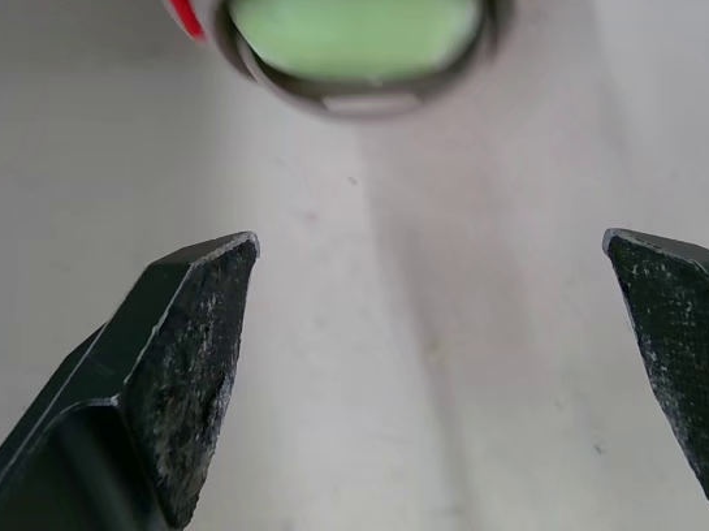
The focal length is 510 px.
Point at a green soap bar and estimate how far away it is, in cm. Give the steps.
Location: (372, 29)
Edges: (238, 29), (476, 29)
Apparent size = 476 - 238 = 238 px
True size ~ 4.7 cm
Depth = focal length * true size / apparent size = 510 * 4.7 / 238 = 10.1 cm
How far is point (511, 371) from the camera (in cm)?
14.5
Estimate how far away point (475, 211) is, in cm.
14.9
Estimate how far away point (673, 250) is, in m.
0.081
